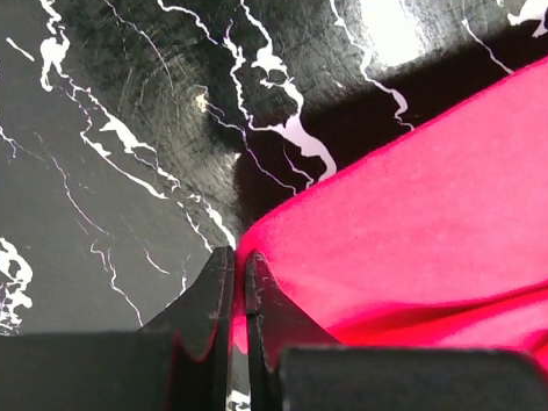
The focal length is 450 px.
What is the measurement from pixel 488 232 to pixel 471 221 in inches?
0.43

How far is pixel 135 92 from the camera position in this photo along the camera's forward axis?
17.3cm

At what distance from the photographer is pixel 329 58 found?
16.9cm

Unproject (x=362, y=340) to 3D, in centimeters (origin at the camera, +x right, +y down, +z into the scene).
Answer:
(4.0, 6.1, 20.8)

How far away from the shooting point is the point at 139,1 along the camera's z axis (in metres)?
0.157

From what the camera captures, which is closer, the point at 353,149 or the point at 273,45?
the point at 273,45

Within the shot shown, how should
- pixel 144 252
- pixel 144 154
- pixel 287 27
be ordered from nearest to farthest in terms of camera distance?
pixel 287 27 → pixel 144 154 → pixel 144 252

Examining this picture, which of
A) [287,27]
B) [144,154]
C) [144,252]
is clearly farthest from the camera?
[144,252]

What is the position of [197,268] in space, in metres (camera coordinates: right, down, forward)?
(-0.036, 0.030, 0.215)

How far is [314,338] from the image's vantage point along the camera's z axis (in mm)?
78

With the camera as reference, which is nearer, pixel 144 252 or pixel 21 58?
pixel 21 58

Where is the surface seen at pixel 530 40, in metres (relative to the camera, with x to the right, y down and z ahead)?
(0.093, -0.060, 0.168)

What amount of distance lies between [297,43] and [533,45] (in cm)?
8.6

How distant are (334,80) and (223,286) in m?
0.100

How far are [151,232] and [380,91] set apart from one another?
11.6 centimetres

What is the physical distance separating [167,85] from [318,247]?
87 millimetres

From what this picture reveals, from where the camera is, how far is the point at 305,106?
7.00 inches

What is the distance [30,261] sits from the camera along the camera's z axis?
0.210 metres

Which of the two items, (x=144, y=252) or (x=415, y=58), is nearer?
(x=415, y=58)

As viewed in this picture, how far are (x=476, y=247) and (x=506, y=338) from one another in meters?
0.049

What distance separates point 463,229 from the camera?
196 mm

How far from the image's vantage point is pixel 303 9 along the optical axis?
0.161m

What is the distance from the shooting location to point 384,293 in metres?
0.206
